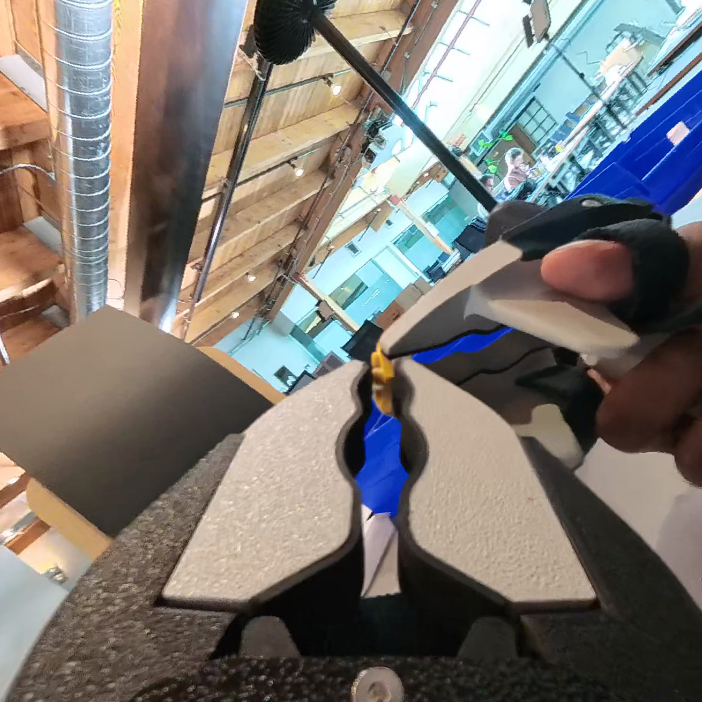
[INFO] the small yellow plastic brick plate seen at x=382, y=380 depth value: 12.9 cm
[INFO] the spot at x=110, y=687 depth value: 5.1 cm
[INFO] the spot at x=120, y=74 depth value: 268.9 cm
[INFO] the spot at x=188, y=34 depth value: 240.2 cm
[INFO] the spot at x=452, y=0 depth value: 514.7 cm
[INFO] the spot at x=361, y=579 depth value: 7.5 cm
